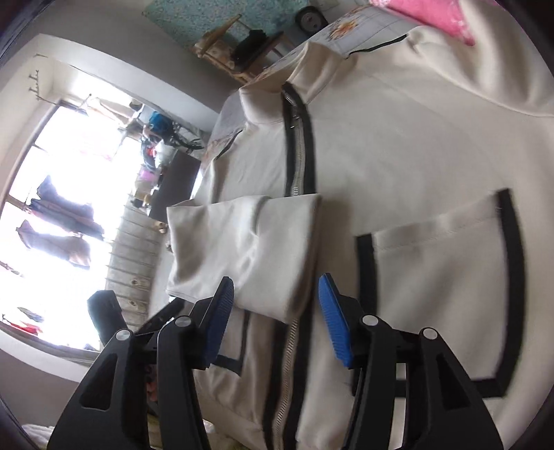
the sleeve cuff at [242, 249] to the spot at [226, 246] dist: 0.04 m
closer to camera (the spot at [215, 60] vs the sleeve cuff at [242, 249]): the sleeve cuff at [242, 249]
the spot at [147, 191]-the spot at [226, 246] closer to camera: the spot at [226, 246]
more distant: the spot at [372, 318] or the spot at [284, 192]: the spot at [284, 192]
